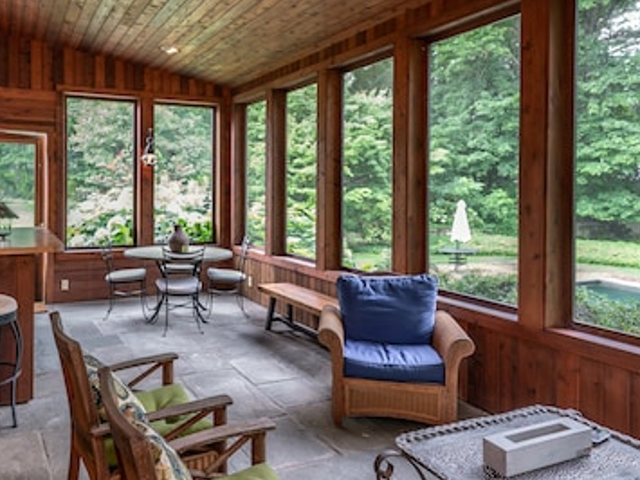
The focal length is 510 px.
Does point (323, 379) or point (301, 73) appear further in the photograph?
point (301, 73)

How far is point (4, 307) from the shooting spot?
2.81 meters

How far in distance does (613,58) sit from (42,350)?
471 centimetres

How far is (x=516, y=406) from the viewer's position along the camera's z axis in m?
3.48

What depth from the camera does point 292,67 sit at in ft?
18.1

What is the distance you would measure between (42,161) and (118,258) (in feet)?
5.11

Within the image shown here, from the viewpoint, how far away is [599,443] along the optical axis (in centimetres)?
224

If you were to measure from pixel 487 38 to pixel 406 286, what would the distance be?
5.96 feet

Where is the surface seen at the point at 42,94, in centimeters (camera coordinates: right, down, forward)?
(-340, -177, 558)

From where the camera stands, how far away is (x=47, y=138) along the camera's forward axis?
5686mm

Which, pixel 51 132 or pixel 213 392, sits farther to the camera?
pixel 51 132

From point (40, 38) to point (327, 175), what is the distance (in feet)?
12.4

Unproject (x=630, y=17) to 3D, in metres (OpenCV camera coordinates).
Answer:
(1.65, -1.23, 2.99)

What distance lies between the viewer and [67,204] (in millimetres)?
5923

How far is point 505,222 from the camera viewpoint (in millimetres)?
3677

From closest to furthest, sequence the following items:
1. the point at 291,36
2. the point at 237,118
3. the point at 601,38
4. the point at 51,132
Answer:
the point at 601,38 → the point at 291,36 → the point at 51,132 → the point at 237,118

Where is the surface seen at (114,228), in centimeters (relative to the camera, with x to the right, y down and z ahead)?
(-272, -15, 632)

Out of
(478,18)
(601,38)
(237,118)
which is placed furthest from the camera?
(237,118)

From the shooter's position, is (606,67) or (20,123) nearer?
(606,67)

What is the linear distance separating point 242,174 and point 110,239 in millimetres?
1968

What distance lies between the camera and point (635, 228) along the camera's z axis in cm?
312

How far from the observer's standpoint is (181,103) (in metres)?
6.61

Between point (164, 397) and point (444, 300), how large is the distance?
2.32m
